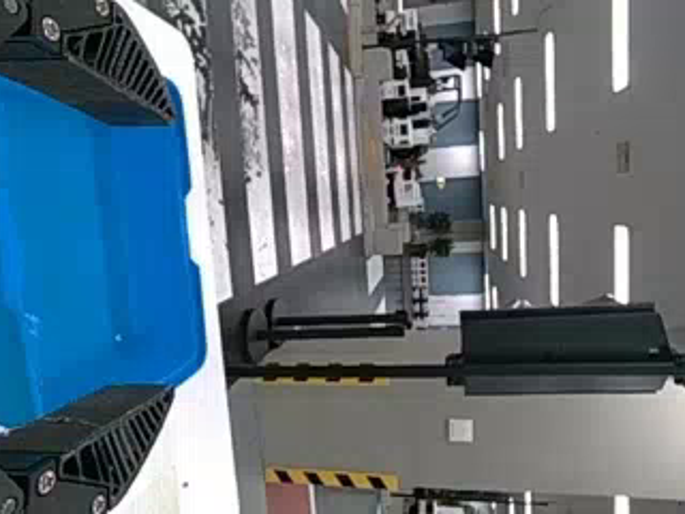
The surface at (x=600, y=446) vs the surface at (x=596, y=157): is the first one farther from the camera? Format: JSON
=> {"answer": false}
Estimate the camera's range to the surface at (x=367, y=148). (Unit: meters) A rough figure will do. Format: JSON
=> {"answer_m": 7.3}
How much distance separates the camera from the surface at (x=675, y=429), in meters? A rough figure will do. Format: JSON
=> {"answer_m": 2.3}
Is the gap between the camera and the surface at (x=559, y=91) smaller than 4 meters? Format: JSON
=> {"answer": false}
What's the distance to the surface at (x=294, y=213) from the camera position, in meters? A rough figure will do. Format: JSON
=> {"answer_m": 3.6}
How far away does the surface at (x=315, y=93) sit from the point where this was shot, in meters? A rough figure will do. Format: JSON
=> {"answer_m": 4.4}
